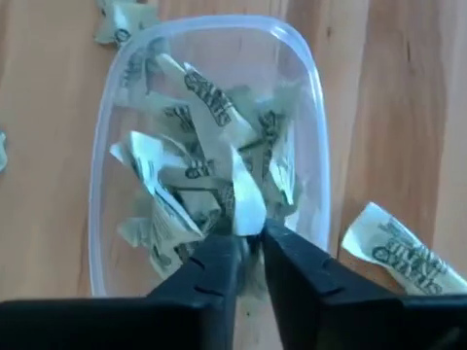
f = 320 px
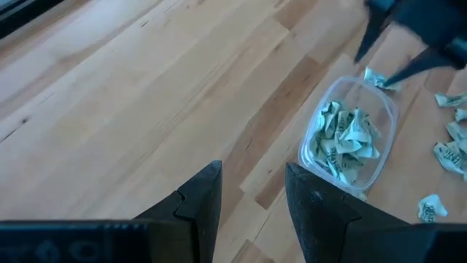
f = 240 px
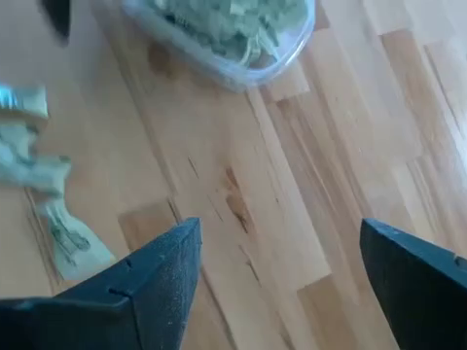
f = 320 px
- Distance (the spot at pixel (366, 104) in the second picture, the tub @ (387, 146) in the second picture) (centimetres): 7
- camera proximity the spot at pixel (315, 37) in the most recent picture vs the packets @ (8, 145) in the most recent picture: packets @ (8, 145) in the most recent picture
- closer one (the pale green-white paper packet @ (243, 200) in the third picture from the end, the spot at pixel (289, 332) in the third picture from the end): spot at pixel (289, 332) in the third picture from the end
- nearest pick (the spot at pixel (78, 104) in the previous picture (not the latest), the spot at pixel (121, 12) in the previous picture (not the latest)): spot at pixel (78, 104) in the previous picture (not the latest)
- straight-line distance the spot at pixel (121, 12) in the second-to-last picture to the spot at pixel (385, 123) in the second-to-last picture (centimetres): 43
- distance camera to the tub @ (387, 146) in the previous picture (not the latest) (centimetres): 34
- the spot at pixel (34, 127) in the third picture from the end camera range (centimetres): 20
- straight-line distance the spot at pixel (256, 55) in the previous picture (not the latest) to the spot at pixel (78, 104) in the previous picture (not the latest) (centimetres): 25
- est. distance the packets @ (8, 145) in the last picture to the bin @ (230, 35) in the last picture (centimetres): 17
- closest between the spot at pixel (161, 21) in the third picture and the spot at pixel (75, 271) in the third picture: spot at pixel (75, 271) in the third picture
